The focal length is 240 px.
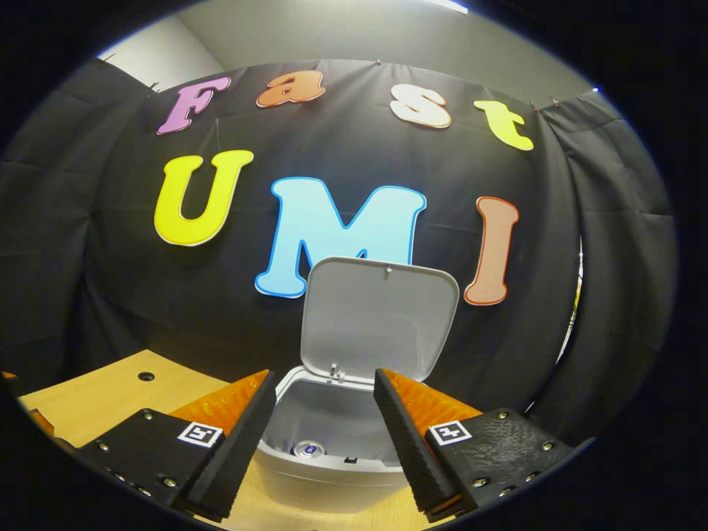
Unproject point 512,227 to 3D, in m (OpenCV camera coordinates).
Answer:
(0.430, -0.117, 0.519)

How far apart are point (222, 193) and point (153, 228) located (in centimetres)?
26.1

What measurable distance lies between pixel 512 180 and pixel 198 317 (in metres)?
0.974

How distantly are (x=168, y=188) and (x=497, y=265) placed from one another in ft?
3.066

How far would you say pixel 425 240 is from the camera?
0.504 meters

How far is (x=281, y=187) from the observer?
496 millimetres

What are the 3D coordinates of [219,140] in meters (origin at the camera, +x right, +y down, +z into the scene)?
(-0.372, -0.419, 0.502)

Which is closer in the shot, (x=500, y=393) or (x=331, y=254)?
(x=331, y=254)

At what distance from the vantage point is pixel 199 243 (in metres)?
0.490

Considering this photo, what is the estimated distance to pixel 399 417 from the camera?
89mm

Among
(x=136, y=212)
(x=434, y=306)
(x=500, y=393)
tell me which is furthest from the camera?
(x=500, y=393)

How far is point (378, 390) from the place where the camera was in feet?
0.427

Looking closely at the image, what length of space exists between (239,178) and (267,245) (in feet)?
0.718

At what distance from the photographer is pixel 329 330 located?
29.0 cm

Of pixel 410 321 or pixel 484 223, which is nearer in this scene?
pixel 410 321

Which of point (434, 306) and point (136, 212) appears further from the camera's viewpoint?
point (136, 212)

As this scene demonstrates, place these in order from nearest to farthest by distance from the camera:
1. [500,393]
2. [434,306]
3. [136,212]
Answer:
[434,306] → [136,212] → [500,393]

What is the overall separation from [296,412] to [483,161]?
772 mm

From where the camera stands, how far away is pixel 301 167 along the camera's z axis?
0.504 m

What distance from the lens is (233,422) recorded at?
0.227 feet

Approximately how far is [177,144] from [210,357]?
0.772 metres

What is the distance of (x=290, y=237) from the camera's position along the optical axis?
0.489 meters

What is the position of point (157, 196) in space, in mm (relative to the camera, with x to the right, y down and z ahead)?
(-572, -244, 483)
